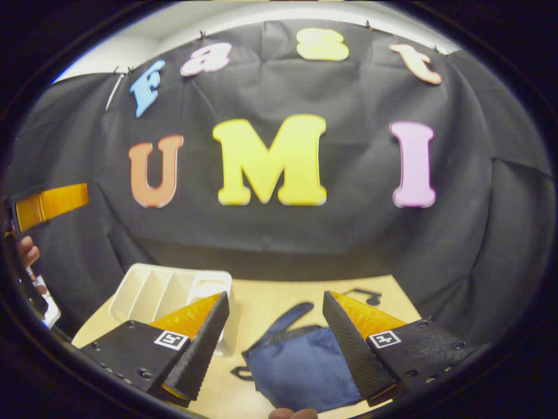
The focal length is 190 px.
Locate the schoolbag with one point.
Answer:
[299,366]

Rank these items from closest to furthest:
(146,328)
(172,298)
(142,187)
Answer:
1. (146,328)
2. (172,298)
3. (142,187)

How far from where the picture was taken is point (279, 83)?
483mm

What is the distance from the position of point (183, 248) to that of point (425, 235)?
2.989ft

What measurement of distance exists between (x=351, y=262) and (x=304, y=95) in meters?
0.633

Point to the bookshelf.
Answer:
[159, 291]

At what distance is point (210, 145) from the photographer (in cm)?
57.0

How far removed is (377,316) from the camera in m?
0.089

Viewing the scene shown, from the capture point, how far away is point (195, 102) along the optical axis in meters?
0.537

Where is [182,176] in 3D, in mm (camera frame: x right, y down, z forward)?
(-334, -141, 605)

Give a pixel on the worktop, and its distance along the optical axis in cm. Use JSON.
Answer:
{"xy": [275, 294], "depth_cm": 62.0}

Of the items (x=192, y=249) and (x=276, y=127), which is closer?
(x=276, y=127)

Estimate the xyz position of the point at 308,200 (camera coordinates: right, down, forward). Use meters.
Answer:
(0.088, -0.032, 0.565)

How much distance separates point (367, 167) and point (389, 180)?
81 millimetres

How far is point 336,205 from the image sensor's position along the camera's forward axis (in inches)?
21.75

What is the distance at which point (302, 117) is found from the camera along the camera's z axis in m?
0.506

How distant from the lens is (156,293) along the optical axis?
17.03 inches

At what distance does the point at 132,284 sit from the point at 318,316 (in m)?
0.600

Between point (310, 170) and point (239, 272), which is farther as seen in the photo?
point (239, 272)

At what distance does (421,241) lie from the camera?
1.817 ft
